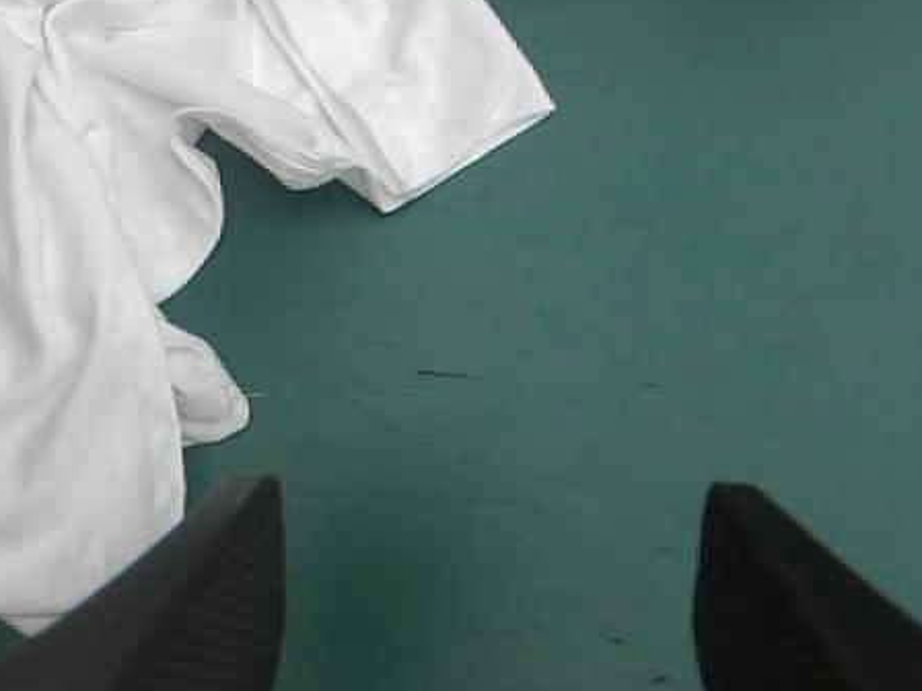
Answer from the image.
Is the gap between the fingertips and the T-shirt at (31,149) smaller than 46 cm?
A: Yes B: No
A: Yes
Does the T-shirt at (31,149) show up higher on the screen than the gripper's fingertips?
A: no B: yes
B: yes
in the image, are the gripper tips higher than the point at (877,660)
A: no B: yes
B: yes
